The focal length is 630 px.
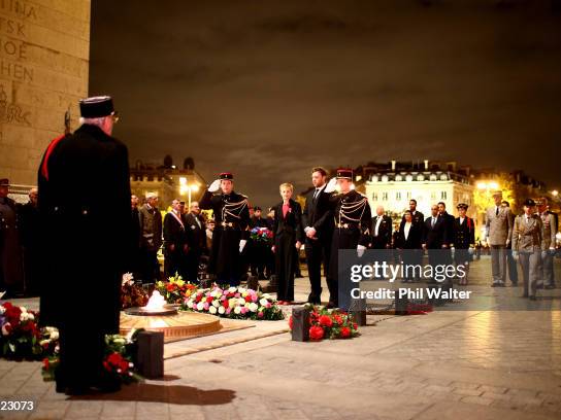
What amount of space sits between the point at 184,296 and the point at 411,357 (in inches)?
220

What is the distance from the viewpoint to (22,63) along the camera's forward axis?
1408 centimetres

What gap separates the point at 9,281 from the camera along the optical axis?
13267 mm

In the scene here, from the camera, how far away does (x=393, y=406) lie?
5.40 m

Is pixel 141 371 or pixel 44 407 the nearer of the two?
pixel 44 407

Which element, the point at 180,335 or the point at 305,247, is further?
the point at 305,247

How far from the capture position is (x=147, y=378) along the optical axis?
6147 mm

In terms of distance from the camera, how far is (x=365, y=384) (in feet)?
20.2

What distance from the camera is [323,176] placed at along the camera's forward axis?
13.0 meters

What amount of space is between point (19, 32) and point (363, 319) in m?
9.95

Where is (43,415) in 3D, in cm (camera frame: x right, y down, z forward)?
(-181, 157, 481)

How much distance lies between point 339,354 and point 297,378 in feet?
4.69

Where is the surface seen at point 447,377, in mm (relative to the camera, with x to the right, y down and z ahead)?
(1740, 1750, 6560)

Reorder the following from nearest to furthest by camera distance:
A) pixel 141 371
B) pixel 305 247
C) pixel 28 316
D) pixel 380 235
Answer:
pixel 141 371 < pixel 28 316 < pixel 305 247 < pixel 380 235

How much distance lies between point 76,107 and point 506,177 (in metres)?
68.9

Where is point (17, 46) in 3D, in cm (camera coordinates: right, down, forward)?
(-585, -363, 1396)

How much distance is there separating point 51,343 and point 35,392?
144cm

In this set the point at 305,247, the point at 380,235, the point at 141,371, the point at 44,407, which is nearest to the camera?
the point at 44,407

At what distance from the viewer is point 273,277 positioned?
16047 mm

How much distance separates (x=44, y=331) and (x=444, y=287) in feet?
37.2

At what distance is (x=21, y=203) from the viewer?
46.1ft

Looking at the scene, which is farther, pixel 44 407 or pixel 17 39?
pixel 17 39

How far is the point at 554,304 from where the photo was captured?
13966mm
